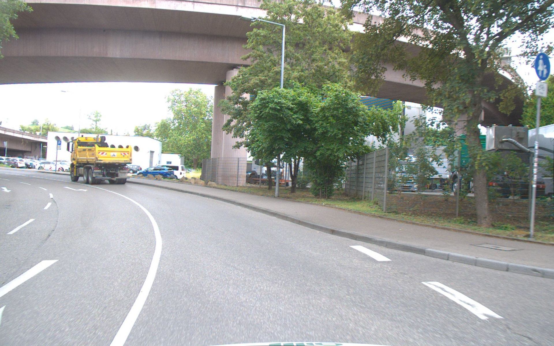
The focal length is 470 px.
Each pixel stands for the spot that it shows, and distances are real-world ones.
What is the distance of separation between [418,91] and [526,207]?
111ft

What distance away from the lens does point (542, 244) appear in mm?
9504

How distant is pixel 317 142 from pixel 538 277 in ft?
53.8

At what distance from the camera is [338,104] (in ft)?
65.2

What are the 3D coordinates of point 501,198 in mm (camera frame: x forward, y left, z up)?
(18297, -8637, -1060)

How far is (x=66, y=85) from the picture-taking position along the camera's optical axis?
4208cm

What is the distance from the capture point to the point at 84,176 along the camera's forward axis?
3559 cm

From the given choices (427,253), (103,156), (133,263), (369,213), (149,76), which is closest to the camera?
(133,263)

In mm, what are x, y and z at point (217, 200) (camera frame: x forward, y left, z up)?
(22090, 3059, -1352)

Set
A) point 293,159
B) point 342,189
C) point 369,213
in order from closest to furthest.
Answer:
point 369,213, point 293,159, point 342,189

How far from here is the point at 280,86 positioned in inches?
978

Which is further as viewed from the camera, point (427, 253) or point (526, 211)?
point (526, 211)

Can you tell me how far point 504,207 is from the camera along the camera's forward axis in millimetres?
16972

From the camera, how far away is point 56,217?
47.0ft

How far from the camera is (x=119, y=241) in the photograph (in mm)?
9870

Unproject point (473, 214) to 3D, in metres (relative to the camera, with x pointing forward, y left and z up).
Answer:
(16.32, -6.72, -1.49)

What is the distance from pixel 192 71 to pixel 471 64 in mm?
29775

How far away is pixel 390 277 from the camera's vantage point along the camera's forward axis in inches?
263

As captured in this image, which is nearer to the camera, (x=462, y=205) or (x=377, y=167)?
(x=462, y=205)

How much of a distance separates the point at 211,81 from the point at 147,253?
34653mm

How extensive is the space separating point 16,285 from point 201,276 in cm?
245

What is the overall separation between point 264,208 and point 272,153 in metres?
6.43
